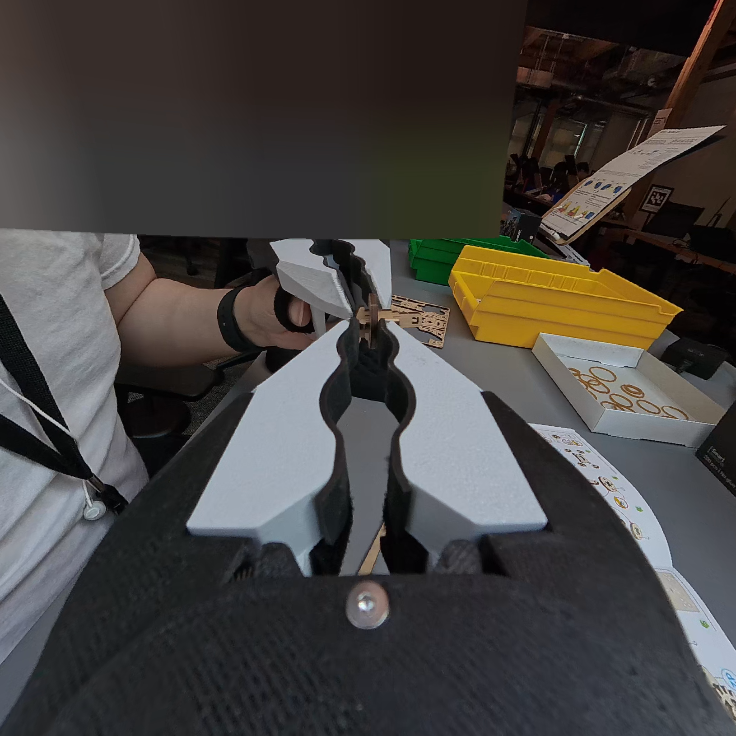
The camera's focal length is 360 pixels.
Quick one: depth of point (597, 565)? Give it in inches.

Around 2.3in

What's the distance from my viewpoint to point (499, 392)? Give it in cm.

Around 44.4cm

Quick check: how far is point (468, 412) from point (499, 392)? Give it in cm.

Around 38.1cm

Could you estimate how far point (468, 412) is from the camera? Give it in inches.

Around 3.5in

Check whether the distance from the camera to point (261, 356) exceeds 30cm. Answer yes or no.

Yes

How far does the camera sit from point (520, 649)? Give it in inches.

Around 1.9in

